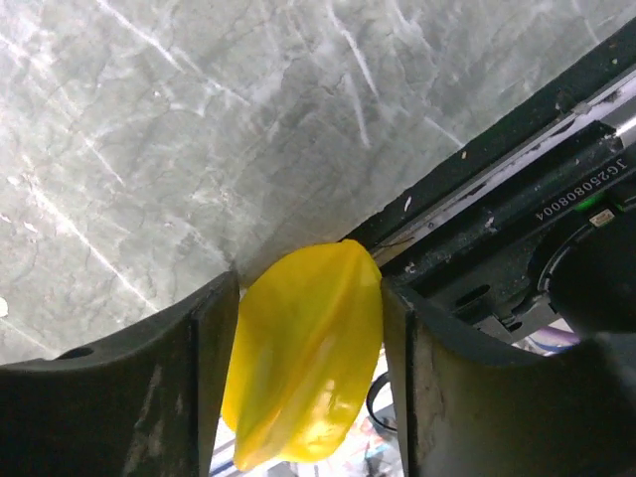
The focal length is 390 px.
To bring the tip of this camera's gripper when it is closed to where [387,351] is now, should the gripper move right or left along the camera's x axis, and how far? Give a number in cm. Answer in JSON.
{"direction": "right", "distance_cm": 2.3}

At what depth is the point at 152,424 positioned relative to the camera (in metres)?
0.07

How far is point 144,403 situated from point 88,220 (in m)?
0.08

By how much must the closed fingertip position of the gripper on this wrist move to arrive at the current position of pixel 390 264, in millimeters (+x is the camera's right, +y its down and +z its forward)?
(31, -4, 20)

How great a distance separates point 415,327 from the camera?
9.5cm

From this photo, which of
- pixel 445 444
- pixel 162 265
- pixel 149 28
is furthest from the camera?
pixel 162 265

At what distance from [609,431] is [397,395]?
8.5 centimetres

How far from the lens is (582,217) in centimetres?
14.2

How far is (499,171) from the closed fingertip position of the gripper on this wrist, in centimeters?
8.5

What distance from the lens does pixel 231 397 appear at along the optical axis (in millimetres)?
140

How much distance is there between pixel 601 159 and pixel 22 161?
190 millimetres

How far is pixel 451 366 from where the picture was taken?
6.5 cm

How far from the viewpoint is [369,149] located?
0.13 m

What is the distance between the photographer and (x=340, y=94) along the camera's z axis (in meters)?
0.11

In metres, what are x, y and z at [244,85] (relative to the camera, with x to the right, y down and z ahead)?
(-0.022, -0.041, 0.107)

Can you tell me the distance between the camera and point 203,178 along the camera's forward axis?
123 millimetres

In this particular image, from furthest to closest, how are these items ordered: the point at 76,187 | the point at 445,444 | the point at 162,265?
the point at 162,265 > the point at 76,187 > the point at 445,444

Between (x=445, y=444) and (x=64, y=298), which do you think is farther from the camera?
(x=64, y=298)

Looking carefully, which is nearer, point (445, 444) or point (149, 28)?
point (445, 444)

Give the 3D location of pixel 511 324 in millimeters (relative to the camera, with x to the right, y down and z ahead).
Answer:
(91, 43, 190)

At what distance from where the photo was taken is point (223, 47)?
100 millimetres

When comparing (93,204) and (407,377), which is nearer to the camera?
(407,377)

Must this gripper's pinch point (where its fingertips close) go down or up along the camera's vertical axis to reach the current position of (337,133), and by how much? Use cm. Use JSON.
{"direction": "up", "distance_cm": 4.8}

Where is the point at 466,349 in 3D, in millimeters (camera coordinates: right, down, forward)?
(28, 22, 77)

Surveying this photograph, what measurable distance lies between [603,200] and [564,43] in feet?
0.20

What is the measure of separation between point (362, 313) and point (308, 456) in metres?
0.06

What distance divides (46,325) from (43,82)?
0.325ft
